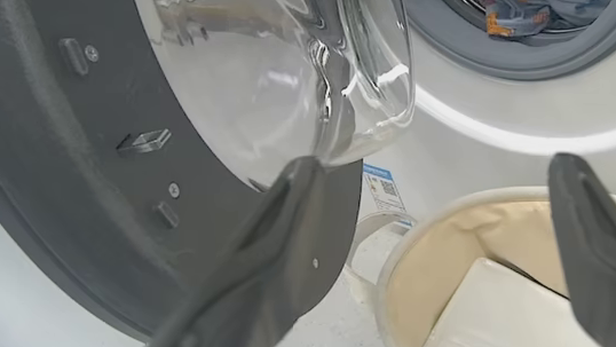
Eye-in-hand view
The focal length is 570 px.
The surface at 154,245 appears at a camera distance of 27.9 cm.
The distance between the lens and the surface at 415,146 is 72.0 cm.
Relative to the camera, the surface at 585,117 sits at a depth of 50.9 cm.
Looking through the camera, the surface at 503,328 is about 56.9 cm away.
